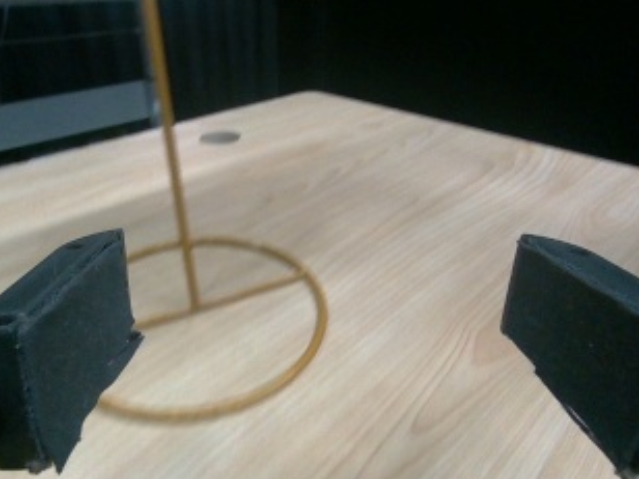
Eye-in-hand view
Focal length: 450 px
Q1. Work out how far the spot at pixel (175, 264) is from the camera's viewpoint. Use meters. Answer in a sentence.
A1. Seen from the camera, the spot at pixel (175, 264) lies at a depth of 0.312 m.

Q2. 0.58 m — is the spot at pixel (494, 214) closer than that to the camera?
A2. yes

Q3. Please compare the spot at pixel (293, 235) and the small dark disc seen at (220, 139) and say which is nearer to the camera. Answer in a sentence.
A3. Measured from the camera, the closer of the spot at pixel (293, 235) and the small dark disc seen at (220, 139) is the spot at pixel (293, 235).

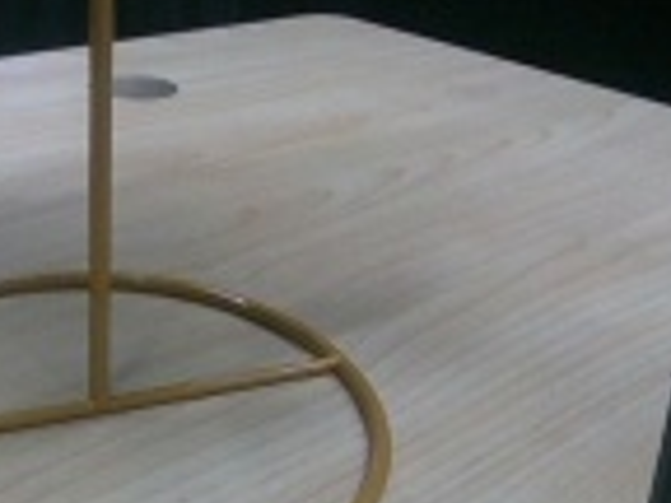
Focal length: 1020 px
Q4. Work out how far the spot at pixel (650, 118) is from the camera's viewpoint. Use meters. Answer in a sentence.
A4. Seen from the camera, the spot at pixel (650, 118) lies at a depth of 0.613 m.

Q5. 0.7 m — is the spot at pixel (528, 11) closer than that to the camera?
A5. no

Q6. Please compare the spot at pixel (580, 146) and the spot at pixel (2, 384) and say which is nearer to the camera. Answer in a sentence.
A6. Measured from the camera, the closer of the spot at pixel (580, 146) and the spot at pixel (2, 384) is the spot at pixel (2, 384).

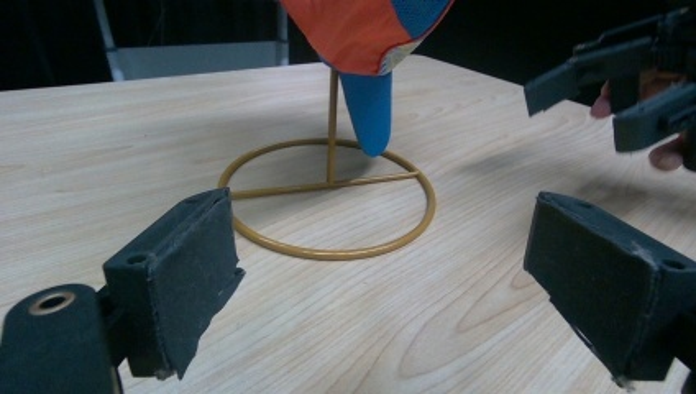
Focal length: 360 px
Q7. Work out how far the spot at pixel (217, 293) is from the camera's viewpoint. Use meters. Answer in a sentence.
A7. Seen from the camera, the spot at pixel (217, 293) lies at a depth of 0.085 m.

Q8. 0.5 m — is the spot at pixel (357, 150) closer than that to the camera?
A8. yes

Q9. Please compare the spot at pixel (273, 274) and the spot at pixel (644, 324) and say which is nearer to the camera. Answer in a sentence.
A9. Measured from the camera, the closer of the spot at pixel (273, 274) and the spot at pixel (644, 324) is the spot at pixel (644, 324).

